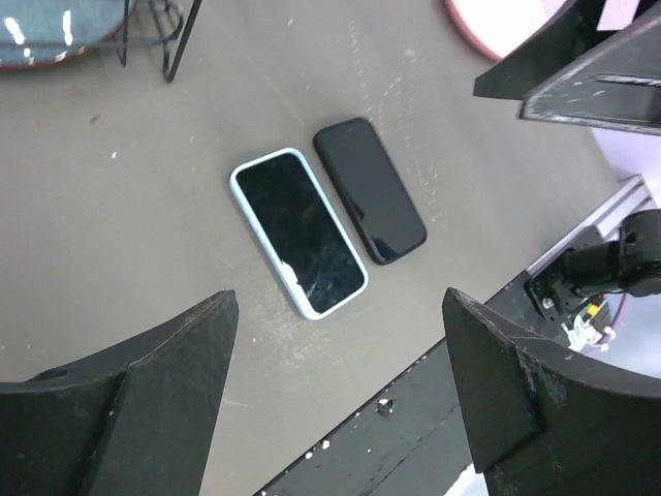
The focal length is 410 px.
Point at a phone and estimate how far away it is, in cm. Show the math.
Location: (283, 202)
Edge pixels: (258, 158), (341, 305)
Size in the image = √((341 - 258)² + (305 - 158)²) = 169 px
Actual size ≈ 15.1 cm
Depth = focal length · actual size / size in the image = 410 · 15.1 / 169 = 36.6 cm
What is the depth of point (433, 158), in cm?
48.1
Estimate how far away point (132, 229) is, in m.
0.309
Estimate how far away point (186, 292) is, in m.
0.317
